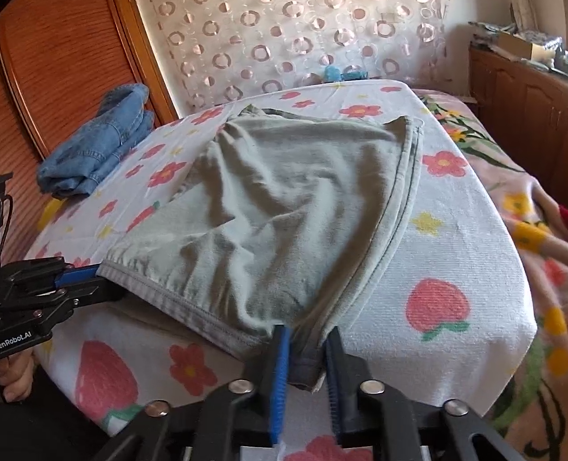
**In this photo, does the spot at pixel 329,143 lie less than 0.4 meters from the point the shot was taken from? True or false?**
true

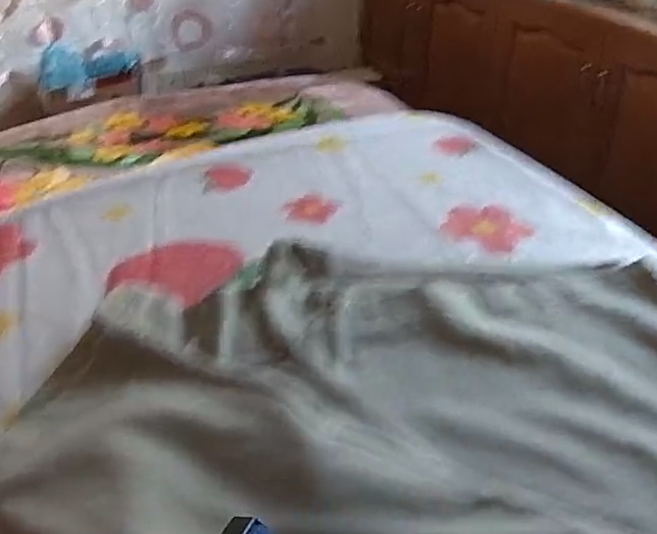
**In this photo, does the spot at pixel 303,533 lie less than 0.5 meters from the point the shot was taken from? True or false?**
true

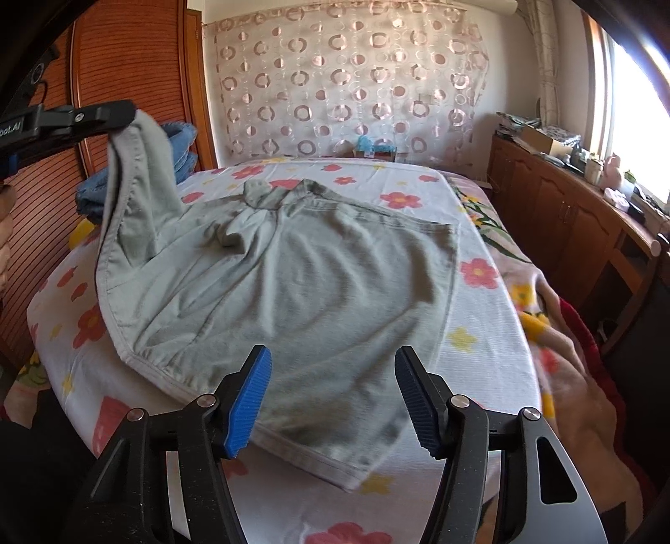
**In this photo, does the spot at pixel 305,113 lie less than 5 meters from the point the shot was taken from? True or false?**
true

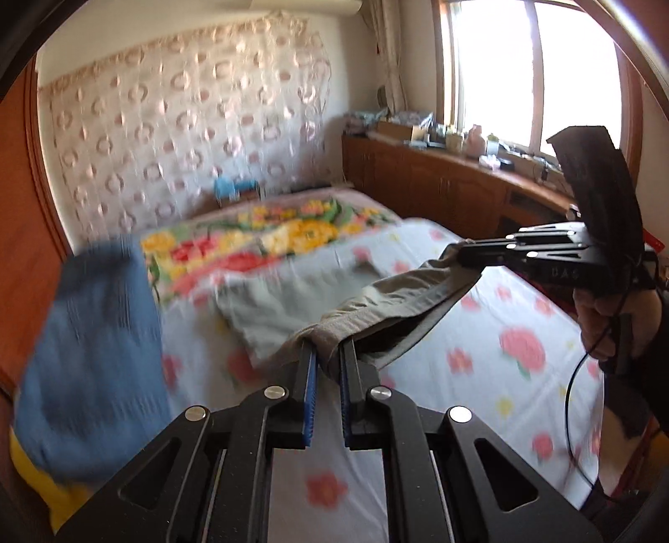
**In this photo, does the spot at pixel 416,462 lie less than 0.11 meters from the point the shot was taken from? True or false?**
true

